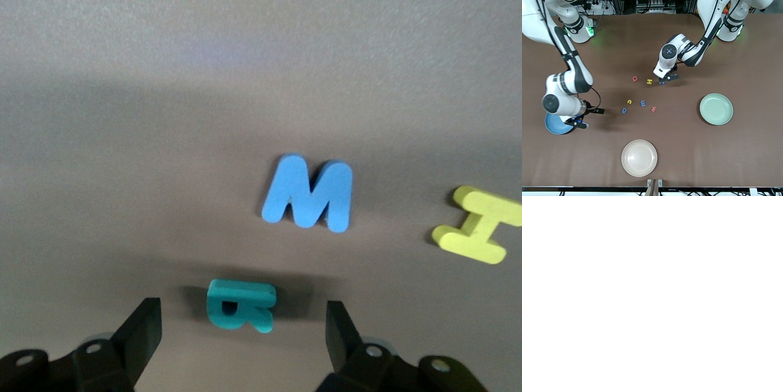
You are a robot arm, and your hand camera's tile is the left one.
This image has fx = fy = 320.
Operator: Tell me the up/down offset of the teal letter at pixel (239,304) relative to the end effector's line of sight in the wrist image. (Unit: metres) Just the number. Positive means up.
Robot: +0.011
